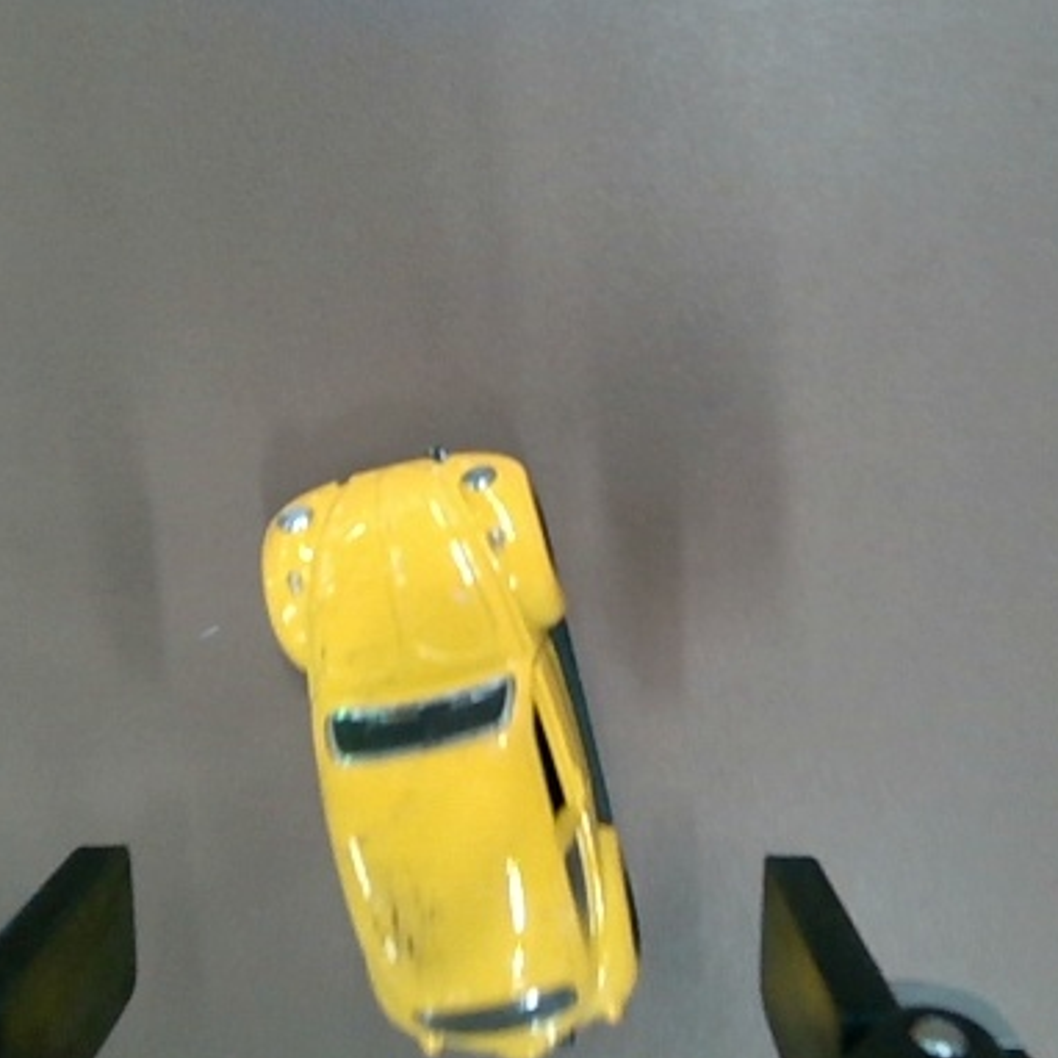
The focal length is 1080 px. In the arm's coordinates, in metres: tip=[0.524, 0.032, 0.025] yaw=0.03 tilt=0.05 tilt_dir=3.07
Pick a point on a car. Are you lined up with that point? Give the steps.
Car: at (447, 749)
Going straight down, the gripper lands at: (457, 871)
Error right in the image ≈ -0.001 m
Error up in the image ≈ 0.019 m
Image right, in the arm's axes = (cos(yaw), sin(yaw)) = (cos(0.03), sin(0.03)) = (1.000, 0.030)
Image up, in the arm's axes = (-sin(yaw), cos(yaw)) = (-0.030, 1.000)
Move = error right · image right + error up · image up = -0.001 · (1.000, 0.030) + 0.019 · (-0.030, 1.000) = (-0.002, 0.019) m
Target = tip + move = (0.524, 0.032) + (-0.002, 0.019) = (0.522, 0.051) m
Distance to move = √((-0.002)² + 0.019²) = 0.019 m
Lined up (within 0.02 m)? 0.019 < 0.02, so yes
